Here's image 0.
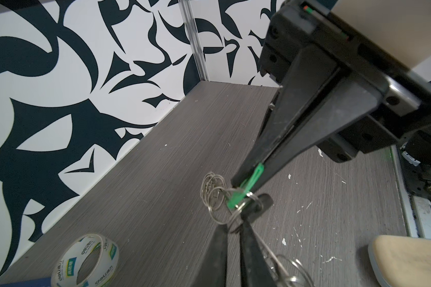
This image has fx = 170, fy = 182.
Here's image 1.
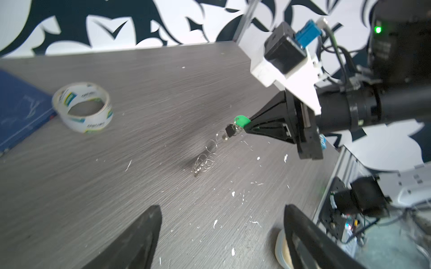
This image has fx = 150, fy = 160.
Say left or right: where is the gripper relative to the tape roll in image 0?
Right.
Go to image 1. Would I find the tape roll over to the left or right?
Left.
